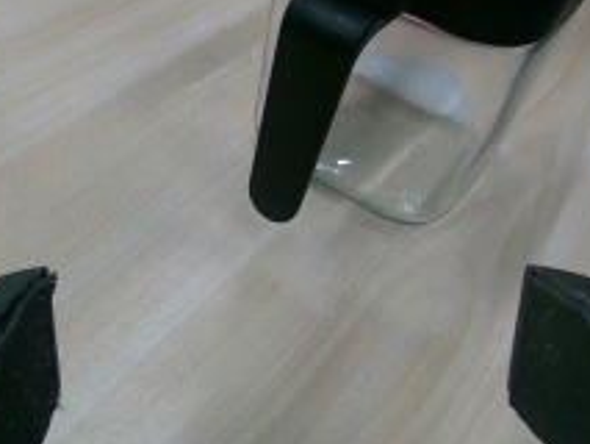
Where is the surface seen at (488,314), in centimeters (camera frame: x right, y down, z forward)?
(5.6, 2.7, 18.0)

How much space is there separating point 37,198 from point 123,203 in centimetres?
2.6

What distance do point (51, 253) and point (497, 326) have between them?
0.424 feet

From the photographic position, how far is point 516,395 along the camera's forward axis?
0.098m

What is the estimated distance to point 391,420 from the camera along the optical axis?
15.2 cm

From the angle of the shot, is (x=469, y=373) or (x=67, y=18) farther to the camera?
(x=67, y=18)

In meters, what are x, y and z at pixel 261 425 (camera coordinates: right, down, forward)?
(-0.008, 0.050, 0.145)

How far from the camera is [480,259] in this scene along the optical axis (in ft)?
0.633

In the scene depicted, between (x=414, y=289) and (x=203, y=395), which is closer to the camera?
(x=203, y=395)

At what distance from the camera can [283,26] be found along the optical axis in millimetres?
132

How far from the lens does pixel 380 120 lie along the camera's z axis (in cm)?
22.6

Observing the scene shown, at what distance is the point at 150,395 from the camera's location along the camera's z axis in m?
0.144

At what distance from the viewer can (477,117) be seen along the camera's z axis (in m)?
0.166

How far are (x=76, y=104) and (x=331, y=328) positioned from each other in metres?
0.119

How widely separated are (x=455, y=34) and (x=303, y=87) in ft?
0.116

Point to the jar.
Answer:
[405,101]

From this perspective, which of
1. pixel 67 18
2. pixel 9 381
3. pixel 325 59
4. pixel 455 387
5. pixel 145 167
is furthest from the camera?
pixel 67 18

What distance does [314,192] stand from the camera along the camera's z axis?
19.9cm
